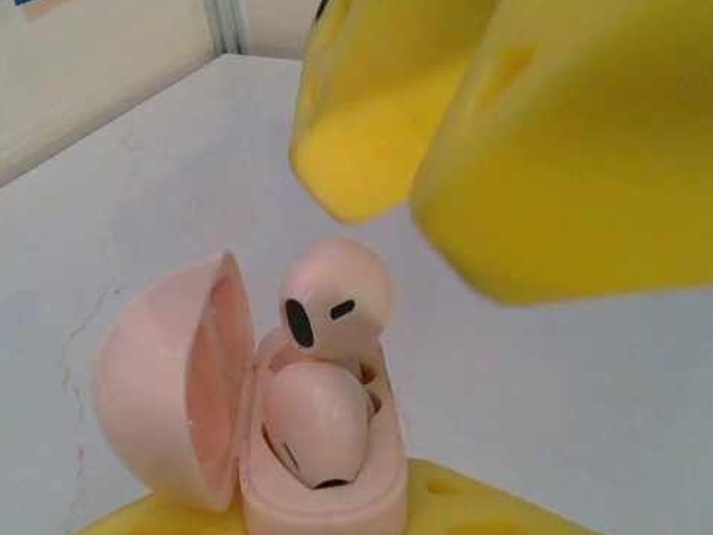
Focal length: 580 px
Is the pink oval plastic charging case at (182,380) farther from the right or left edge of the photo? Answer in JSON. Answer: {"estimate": "right"}
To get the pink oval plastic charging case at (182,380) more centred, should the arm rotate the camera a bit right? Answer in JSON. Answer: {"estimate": "no"}
